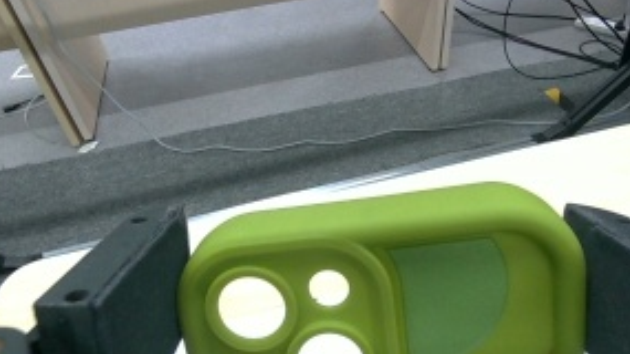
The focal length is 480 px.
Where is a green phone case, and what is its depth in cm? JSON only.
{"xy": [381, 313], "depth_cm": 8.7}
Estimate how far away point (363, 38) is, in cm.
188.1
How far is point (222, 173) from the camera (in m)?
1.38
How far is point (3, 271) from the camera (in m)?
1.12
